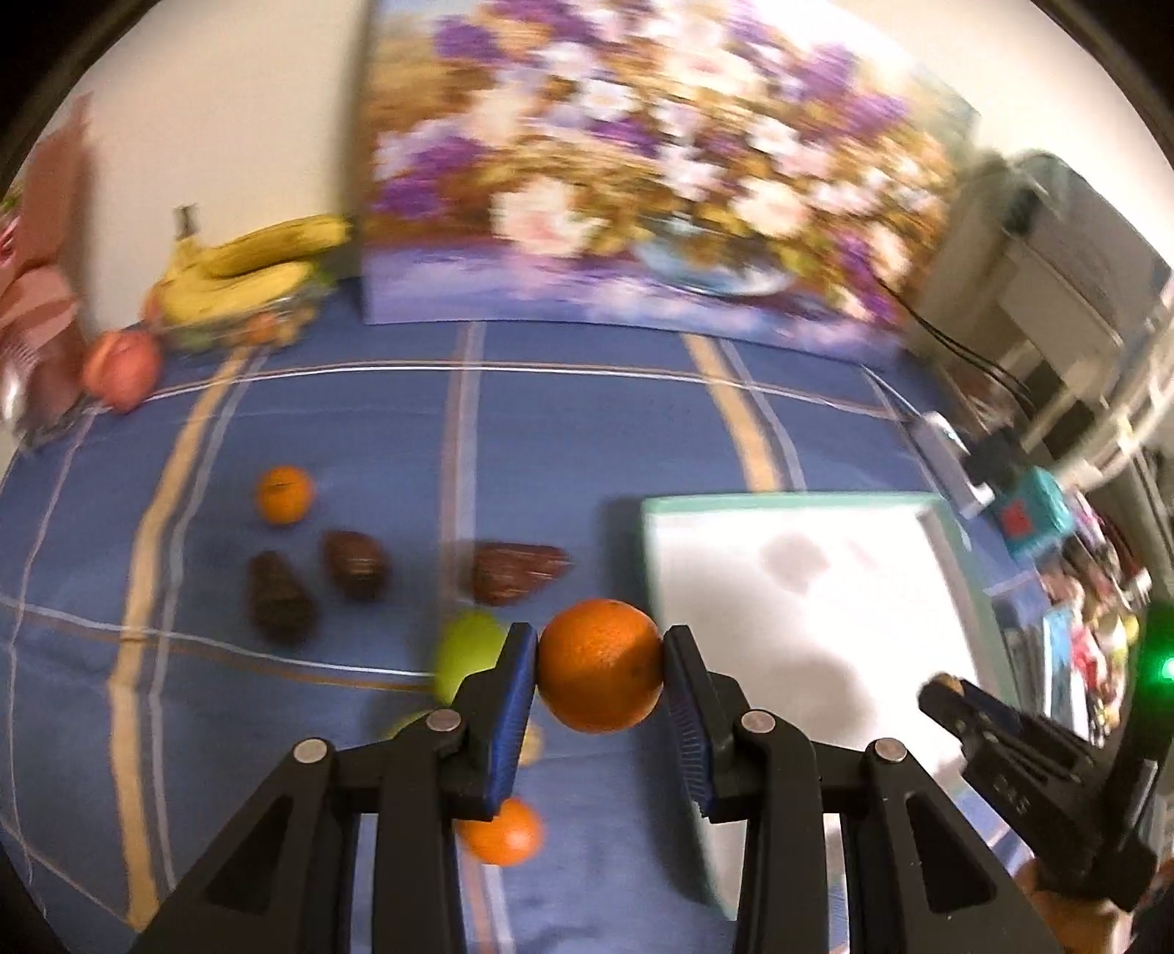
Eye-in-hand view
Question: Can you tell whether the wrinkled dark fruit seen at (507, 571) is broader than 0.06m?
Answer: no

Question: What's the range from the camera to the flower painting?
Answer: 0.271m

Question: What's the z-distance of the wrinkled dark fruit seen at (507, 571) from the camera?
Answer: 0.219m

